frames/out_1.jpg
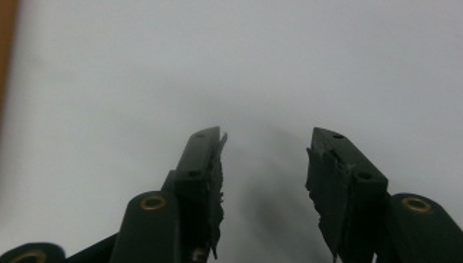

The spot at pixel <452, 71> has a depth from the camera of 6.3 inches.
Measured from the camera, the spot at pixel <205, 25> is 7.0 inches away.
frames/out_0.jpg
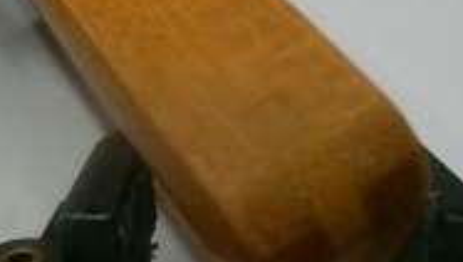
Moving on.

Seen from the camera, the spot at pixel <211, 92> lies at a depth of 2.7 inches.
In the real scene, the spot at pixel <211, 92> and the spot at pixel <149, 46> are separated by 0.5 inches, point to point.
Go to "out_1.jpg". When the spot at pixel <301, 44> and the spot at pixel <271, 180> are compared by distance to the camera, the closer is the spot at pixel <271, 180>.
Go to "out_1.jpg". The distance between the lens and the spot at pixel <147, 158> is 5.5 inches.
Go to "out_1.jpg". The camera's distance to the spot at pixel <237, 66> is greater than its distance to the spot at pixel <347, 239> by 3.4 inches.
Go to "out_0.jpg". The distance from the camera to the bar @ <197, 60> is 2.8 inches.
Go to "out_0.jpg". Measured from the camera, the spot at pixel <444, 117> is 8.9 inches away.
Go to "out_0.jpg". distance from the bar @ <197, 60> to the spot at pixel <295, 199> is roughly 0.9 inches
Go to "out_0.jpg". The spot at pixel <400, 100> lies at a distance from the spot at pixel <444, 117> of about 0.7 inches.
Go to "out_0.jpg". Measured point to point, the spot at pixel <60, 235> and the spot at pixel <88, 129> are 4.7 inches apart.
